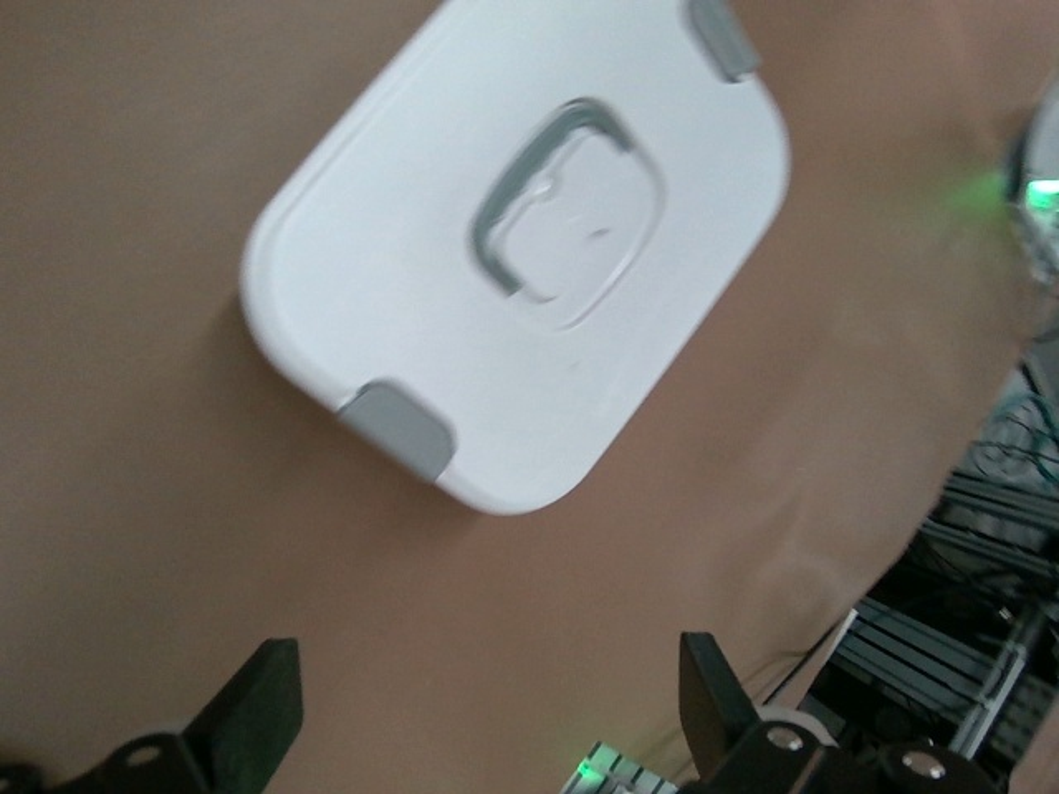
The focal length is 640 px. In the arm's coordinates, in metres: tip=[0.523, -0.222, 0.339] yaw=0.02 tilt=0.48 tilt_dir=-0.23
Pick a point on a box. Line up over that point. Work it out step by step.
Box: pixel (522, 247)
Where the gripper would land: (304, 408)
Error right in the picture ~ 0.104 m
Error up in the picture ~ 0.108 m
Picture right, in the arm's axes = (cos(yaw), sin(yaw)) = (cos(0.02), sin(0.02)) = (1.000, 0.020)
Picture up, in the arm's axes = (-sin(yaw), cos(yaw)) = (-0.020, 1.000)
Move = error right * picture right + error up * picture up = 0.104 * (1.000, 0.020) + 0.108 * (-0.020, 1.000) = (0.102, 0.110) m
New position = tip + move = (0.523, -0.222) + (0.102, 0.110) = (0.625, -0.112) m
Length of the move = sqrt(0.102**2 + 0.110**2) = 0.150 m
Lined up already (within 0.02 m)? 0.150 >= 0.02, so no
